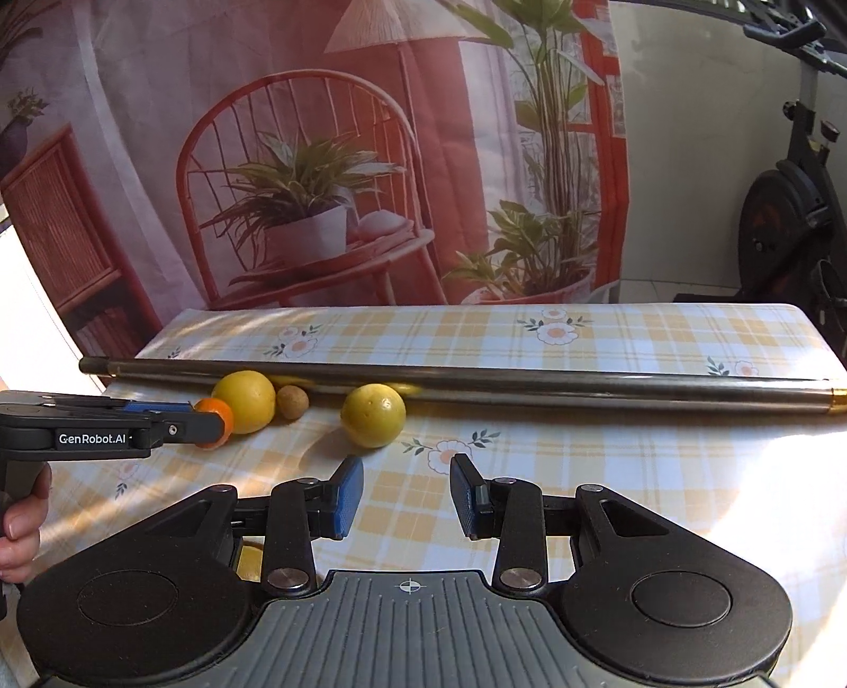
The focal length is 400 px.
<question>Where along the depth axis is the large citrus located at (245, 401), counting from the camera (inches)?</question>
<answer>12.0in, roughly.</answer>
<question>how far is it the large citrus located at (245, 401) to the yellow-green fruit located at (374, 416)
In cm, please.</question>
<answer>Roughly 11.3cm in a straight line.</answer>
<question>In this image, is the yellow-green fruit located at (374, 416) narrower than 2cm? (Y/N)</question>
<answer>N</answer>
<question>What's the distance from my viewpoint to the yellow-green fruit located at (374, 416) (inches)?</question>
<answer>About 10.8in.</answer>
